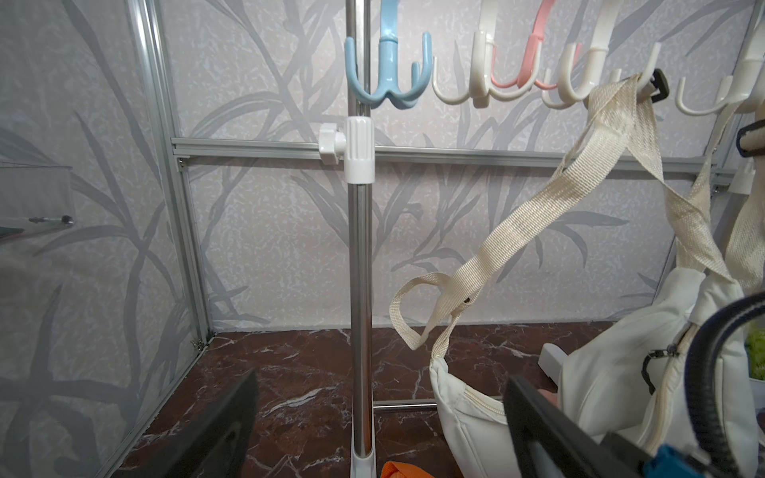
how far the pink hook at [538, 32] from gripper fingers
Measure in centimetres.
27.4 cm

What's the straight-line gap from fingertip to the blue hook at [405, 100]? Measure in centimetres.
19.0 cm

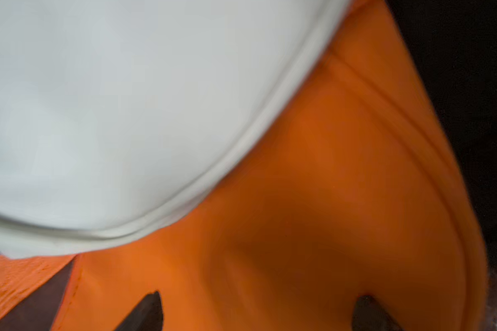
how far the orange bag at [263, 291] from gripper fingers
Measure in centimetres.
1.0 cm

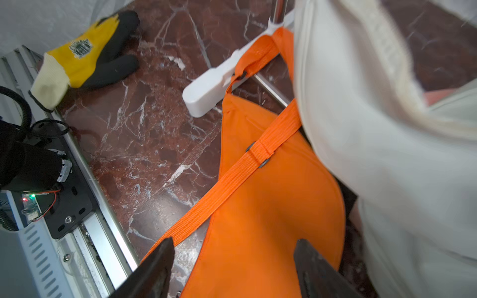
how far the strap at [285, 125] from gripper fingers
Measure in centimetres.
16.0 cm

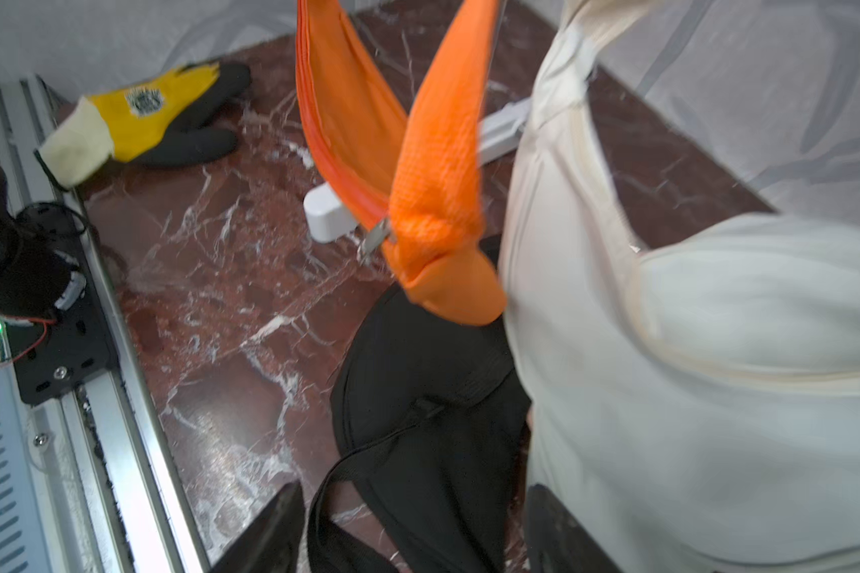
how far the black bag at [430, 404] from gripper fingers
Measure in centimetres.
19.9 cm

